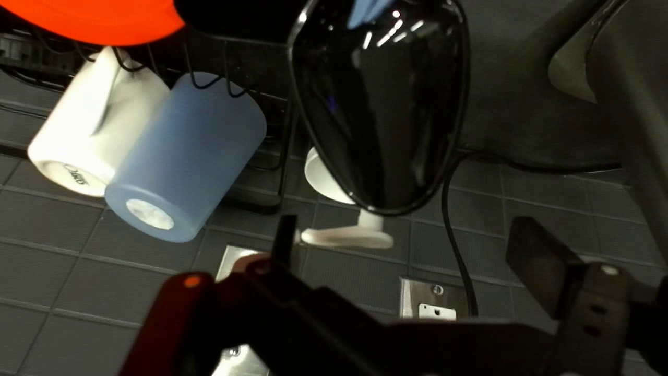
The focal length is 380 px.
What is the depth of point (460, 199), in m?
0.406
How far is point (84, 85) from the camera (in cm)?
28.4
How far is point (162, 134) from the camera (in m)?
0.286
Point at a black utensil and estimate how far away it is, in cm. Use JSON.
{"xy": [381, 115], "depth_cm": 10.8}
